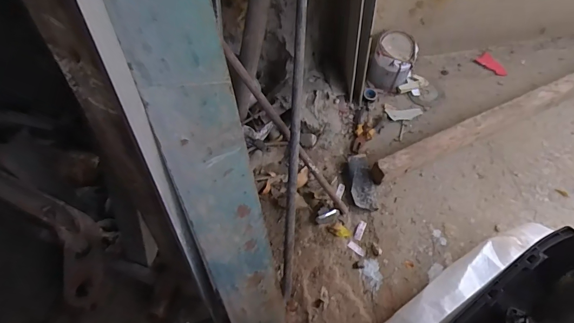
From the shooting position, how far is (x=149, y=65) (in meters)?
0.36

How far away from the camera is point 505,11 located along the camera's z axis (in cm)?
98.9

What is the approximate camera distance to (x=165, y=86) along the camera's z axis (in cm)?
38.1

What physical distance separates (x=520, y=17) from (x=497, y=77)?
0.18 meters

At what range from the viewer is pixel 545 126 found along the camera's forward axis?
93.6 cm

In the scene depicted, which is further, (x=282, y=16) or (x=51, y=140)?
(x=51, y=140)

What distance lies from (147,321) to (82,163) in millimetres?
474

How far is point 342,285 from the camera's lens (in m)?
0.75

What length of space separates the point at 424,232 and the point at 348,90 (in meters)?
0.42

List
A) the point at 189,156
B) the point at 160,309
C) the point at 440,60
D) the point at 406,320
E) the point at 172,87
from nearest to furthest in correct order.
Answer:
the point at 172,87
the point at 189,156
the point at 406,320
the point at 160,309
the point at 440,60

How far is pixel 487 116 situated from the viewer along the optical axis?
0.88 m

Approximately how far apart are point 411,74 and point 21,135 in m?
1.07

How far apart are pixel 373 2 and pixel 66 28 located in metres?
0.56

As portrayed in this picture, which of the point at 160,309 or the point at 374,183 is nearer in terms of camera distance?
the point at 160,309

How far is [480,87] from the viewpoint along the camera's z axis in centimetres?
99.6

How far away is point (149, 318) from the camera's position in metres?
0.73

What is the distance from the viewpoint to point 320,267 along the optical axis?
76.8 centimetres

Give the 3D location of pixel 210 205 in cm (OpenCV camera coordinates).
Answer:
(-10.1, 5.8, 48.2)

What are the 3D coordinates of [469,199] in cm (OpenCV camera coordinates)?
(43.8, 9.1, 84.3)

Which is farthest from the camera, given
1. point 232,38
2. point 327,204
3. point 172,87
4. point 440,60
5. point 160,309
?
point 440,60

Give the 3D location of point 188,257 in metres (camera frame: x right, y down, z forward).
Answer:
(-0.139, 0.136, 0.514)

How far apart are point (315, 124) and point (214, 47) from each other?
53.1cm

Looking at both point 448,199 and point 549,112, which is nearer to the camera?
point 448,199
